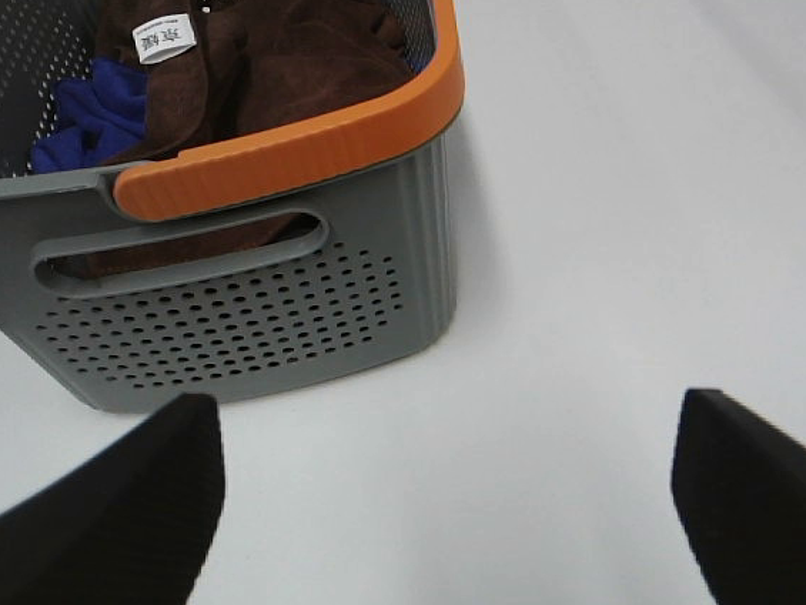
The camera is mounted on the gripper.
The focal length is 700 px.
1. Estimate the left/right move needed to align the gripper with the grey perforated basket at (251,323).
93mm to the left
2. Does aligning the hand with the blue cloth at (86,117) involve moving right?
No
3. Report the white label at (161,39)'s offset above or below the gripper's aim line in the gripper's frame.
44mm up
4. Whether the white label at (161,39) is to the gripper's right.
No
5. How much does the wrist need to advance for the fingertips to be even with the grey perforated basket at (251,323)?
213mm
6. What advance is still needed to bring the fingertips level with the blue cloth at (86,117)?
360mm
